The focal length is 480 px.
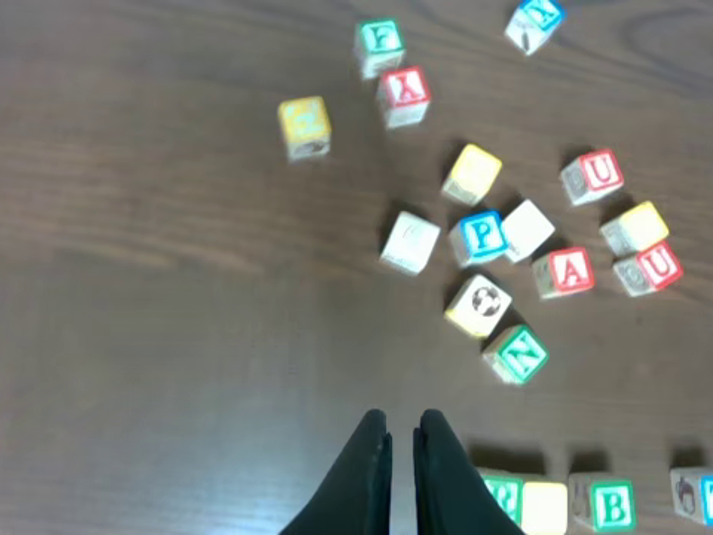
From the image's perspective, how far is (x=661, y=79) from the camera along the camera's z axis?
411mm

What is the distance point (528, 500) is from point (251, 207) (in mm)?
271

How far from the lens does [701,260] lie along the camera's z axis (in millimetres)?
375

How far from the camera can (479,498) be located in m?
0.06

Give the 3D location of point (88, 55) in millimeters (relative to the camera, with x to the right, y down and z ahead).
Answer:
(-196, -156, 371)

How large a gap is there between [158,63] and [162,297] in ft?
0.59

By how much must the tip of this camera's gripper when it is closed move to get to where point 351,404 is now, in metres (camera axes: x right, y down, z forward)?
(-0.010, 0.060, 0.236)

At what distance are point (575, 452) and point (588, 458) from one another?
0.01m

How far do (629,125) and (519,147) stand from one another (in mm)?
107

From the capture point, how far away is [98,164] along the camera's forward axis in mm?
353

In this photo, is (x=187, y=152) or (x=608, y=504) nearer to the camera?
(x=608, y=504)

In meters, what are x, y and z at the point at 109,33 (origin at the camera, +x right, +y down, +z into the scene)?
(-0.184, -0.175, 0.376)

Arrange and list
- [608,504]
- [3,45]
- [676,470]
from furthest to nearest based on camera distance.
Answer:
1. [3,45]
2. [676,470]
3. [608,504]

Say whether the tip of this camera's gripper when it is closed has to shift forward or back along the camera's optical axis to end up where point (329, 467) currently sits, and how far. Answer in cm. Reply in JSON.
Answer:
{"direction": "forward", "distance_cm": 22.7}

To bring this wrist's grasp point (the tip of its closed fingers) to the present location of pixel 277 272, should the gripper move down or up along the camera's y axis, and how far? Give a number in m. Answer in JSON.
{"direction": "up", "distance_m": 0.030}

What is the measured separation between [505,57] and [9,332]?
419 millimetres

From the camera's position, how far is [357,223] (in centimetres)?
35.9

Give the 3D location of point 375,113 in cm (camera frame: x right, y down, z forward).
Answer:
(1.5, -12.1, 37.9)

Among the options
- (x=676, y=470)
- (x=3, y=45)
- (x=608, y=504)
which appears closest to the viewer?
(x=608, y=504)

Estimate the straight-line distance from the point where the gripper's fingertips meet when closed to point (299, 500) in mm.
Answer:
254

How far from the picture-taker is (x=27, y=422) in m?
0.32

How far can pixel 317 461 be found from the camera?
1.055ft

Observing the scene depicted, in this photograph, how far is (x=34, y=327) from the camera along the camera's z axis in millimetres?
327

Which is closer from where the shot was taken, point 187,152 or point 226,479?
point 226,479

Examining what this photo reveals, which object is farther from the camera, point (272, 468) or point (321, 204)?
point (321, 204)

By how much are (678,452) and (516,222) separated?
214mm

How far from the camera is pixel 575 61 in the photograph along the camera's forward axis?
0.41 m
